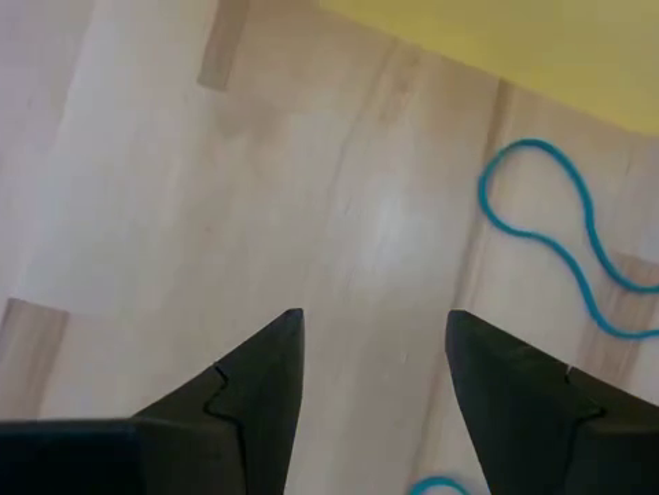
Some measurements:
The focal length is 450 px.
1. Approach-axis distance from fingertips to the yellow bin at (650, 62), please. [millimeters]
The yellow bin: 103 mm.
2. What's the lateral misalignment of the yellow bin relative to the jaws (millimeters)?
My estimate is 120 mm right.
